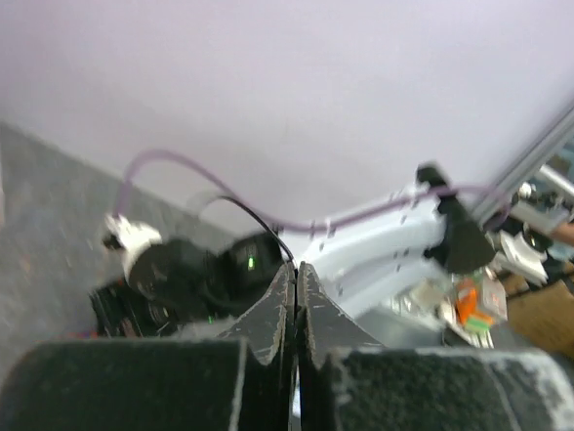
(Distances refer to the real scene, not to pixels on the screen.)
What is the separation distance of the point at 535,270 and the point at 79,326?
133.5 centimetres

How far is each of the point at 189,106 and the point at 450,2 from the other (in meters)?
0.470

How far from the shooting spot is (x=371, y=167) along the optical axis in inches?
28.71

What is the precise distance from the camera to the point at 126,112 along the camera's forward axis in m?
0.759

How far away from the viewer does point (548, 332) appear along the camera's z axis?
8.037ft

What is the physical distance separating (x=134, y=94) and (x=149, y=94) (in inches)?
1.26

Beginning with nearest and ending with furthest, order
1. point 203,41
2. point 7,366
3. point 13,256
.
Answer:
point 7,366 → point 13,256 → point 203,41

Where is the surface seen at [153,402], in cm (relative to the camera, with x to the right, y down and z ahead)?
(-1.1, 1.5, 3.1)

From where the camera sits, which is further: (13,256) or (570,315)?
(570,315)

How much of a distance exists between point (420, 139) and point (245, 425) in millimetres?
705

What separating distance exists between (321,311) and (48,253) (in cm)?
64.0

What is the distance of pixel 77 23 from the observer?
0.685 metres

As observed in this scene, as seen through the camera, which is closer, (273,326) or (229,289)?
(273,326)

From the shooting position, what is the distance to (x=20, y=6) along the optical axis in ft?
2.250

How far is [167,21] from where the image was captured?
0.655 m

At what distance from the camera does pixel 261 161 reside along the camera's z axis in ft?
2.511

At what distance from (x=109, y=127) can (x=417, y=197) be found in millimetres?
639

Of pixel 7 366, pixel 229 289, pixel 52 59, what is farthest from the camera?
pixel 52 59

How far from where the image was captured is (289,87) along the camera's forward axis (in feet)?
2.217

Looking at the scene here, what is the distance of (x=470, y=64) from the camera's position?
599 millimetres

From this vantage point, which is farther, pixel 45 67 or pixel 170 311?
pixel 45 67

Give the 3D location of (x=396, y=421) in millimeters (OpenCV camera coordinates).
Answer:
(9, 16, 29)

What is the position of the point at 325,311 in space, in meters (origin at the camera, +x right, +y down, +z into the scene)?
(0.010, 0.024, 0.095)
